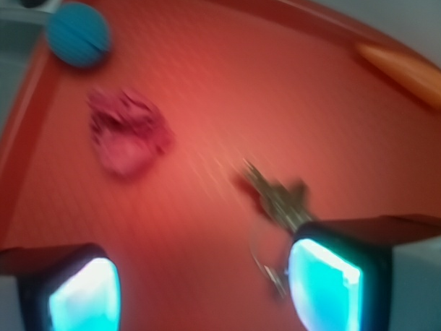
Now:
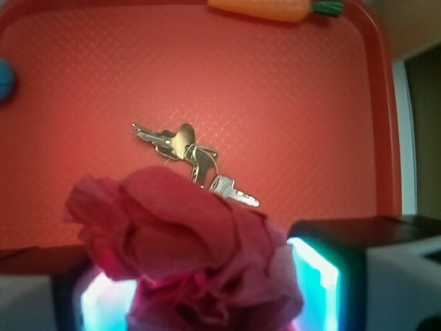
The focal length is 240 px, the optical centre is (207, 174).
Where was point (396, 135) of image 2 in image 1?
out of view
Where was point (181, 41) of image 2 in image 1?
[315, 82]
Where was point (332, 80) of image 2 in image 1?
out of view
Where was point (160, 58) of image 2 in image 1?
[287, 91]
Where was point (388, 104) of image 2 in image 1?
out of view
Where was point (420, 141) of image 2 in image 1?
out of view
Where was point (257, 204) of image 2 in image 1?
hidden
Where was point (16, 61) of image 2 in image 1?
[116, 30]
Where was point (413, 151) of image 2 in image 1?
out of view
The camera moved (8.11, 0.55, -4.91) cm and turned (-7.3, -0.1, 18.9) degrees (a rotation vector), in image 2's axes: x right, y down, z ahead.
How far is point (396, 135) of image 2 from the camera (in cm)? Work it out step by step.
In image 1: out of view, so can't triangulate
Estimated depth ≈ 23.8 cm
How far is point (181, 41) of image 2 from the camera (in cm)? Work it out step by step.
In image 1: (315, 82)
Lens distortion: small
Without the rotation = (315, 82) rotated by (7.3, 0.1, -18.9) degrees = (280, 12)
Parallax in x = 280 − 181 = 99 px
Pixels from centre = 280 − 207 = 73 px
Depth = (focal length × move right − pixels from centre × move ahead) / parallax = (240 × 8.11 − 73 × (-4.91)) / 99 = (1946.4 − (-358.43)) / 99 = 2304.83 / 99 = 23.3 cm
